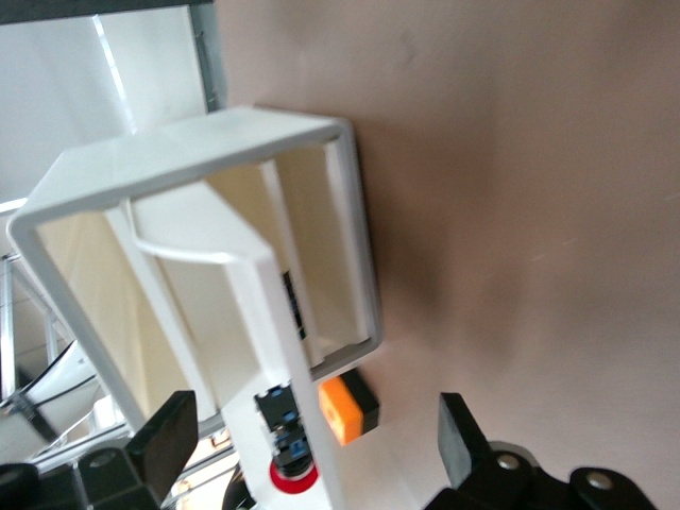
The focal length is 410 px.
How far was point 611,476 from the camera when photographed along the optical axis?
0.310 ft

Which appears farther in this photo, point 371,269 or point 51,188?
point 371,269

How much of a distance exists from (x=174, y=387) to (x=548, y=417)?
40.6 centimetres

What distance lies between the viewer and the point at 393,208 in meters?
0.39

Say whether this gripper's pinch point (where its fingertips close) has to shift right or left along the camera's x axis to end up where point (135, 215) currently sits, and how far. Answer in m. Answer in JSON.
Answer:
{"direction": "left", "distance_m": 0.137}

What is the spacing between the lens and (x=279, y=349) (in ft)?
0.76

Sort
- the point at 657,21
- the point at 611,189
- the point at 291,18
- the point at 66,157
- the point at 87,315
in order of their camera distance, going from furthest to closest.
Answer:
the point at 66,157 → the point at 291,18 → the point at 87,315 → the point at 611,189 → the point at 657,21

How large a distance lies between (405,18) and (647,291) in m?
0.23

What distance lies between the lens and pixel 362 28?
0.34 m

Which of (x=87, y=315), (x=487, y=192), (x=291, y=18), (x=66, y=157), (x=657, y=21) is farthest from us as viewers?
(x=66, y=157)

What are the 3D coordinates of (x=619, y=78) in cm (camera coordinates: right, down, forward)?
(12.2, -8.0, 18.0)

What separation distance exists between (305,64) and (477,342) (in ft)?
1.11

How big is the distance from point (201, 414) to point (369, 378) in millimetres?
254

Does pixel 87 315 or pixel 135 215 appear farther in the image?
pixel 87 315

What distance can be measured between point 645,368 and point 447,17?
0.759 feet

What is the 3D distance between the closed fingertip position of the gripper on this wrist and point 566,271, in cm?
16.8

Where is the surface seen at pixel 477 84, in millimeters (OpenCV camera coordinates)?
(82, -107, 251)

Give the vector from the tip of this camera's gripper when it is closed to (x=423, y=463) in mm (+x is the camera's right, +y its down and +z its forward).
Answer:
(115, 204, 370)

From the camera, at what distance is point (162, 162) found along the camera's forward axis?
371mm

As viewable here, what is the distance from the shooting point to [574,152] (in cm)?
21.0

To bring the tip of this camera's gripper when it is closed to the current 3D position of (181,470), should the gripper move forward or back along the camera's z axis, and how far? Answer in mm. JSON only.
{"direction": "back", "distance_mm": 26}

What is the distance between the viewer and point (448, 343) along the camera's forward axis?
38.0cm

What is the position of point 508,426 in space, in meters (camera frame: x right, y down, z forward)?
(0.137, 0.139, 0.340)

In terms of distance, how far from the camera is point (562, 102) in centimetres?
20.7

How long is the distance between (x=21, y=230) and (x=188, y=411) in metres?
0.25

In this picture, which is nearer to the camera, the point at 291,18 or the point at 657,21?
the point at 657,21

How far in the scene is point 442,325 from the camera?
14.92 inches
